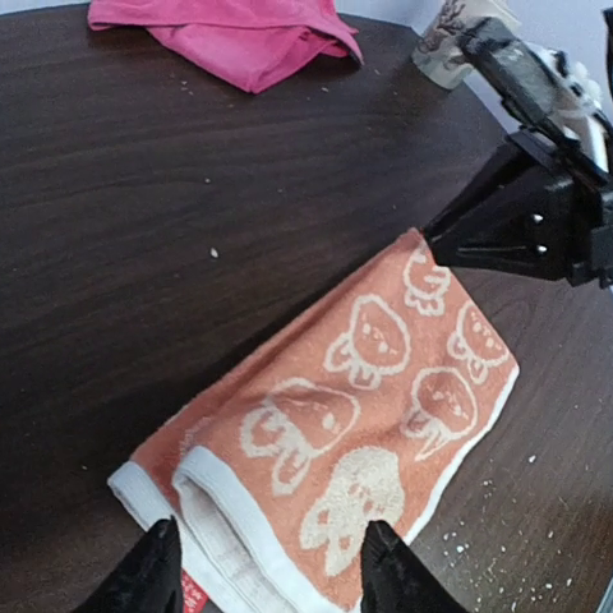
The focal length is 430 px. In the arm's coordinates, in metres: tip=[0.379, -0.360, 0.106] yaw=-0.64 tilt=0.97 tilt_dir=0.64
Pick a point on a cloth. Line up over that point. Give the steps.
Cloth: pixel (346, 424)
Spot straight below the gripper: (197, 533)
Offset right in the picture ~ 0.068 m
Offset up in the picture ~ 0.052 m
Picture right, in the arm's axes = (cos(yaw), sin(yaw)) = (cos(-0.64), sin(-0.64)) = (0.802, -0.597)
Picture up, in the arm's axes = (-sin(yaw), cos(yaw)) = (0.597, 0.802)
Move = offset right * picture right + offset up * picture up = 0.068 * (0.802, -0.597) + 0.052 * (0.597, 0.802) = (0.086, 0.001) m
New position = tip + move = (0.379, -0.360) + (0.086, 0.001) = (0.465, -0.359) m
Length of the move = sqrt(0.086**2 + 0.001**2) = 0.086 m
Lined up already (within 0.02 m)? 0.086 >= 0.02, so no
